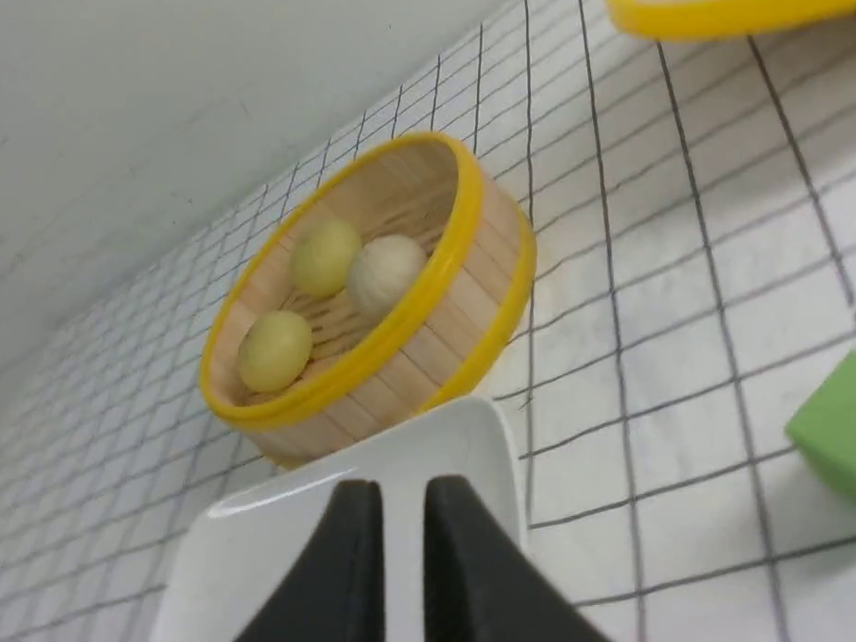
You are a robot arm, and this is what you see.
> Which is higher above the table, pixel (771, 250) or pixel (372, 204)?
Pixel (372, 204)
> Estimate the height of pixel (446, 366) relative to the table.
Approx. 0.9 inches
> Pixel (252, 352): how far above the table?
Approx. 2.2 inches
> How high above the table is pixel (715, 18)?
Approx. 3.2 inches
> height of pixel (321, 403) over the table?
Approx. 2.1 inches
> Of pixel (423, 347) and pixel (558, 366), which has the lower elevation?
Pixel (558, 366)
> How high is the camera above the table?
Approx. 10.6 inches
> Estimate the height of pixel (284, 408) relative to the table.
Approx. 2.4 inches
